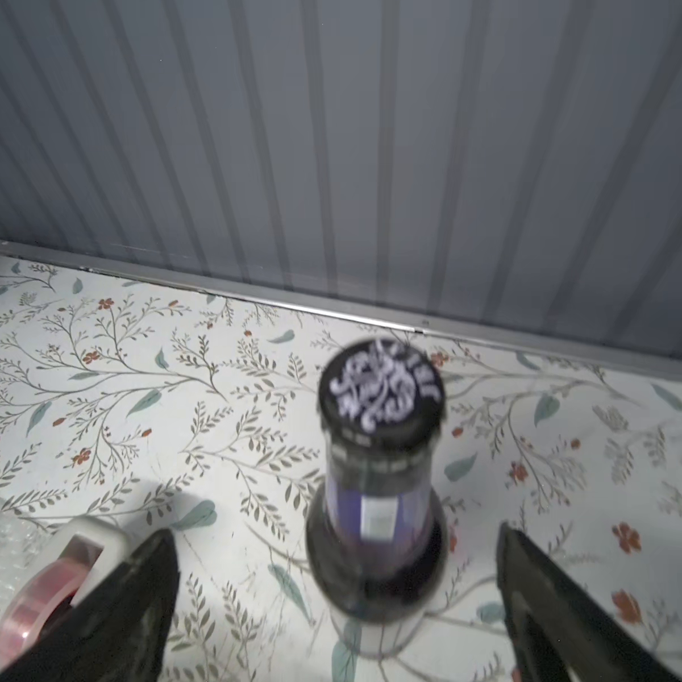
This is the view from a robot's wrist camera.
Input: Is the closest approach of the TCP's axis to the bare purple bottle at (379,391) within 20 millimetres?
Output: Nope.
